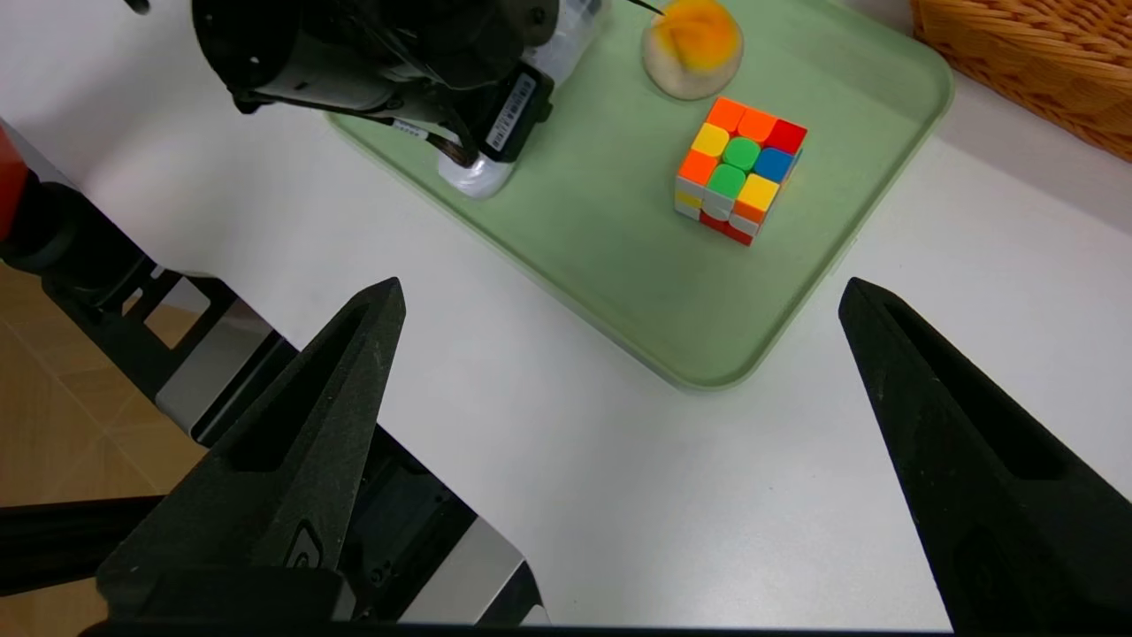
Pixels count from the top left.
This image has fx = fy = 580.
Q1. The multicoloured cube — how wide is it in reality? Give it in m. Leave out the unit.
A1. 0.055

Q2. Say the depth of the tray. Give it in m. Leave out the unit.
A2. 0.368

